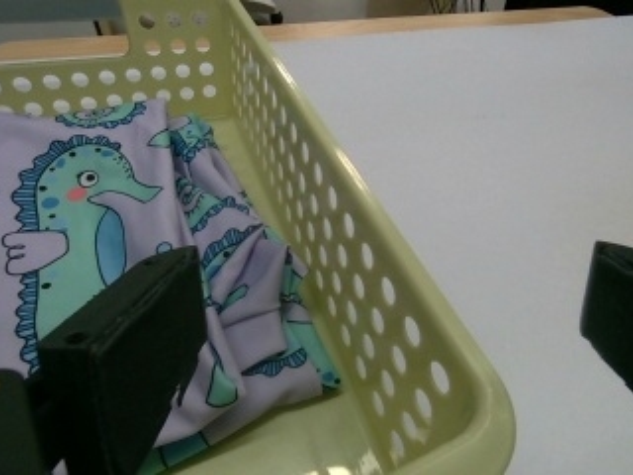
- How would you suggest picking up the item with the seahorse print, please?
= Pinch a fold and lift gently
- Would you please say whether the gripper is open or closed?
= Open
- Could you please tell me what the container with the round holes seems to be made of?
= Plastic
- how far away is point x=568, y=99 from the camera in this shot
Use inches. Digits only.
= 14.6
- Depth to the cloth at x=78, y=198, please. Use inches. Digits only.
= 7.9
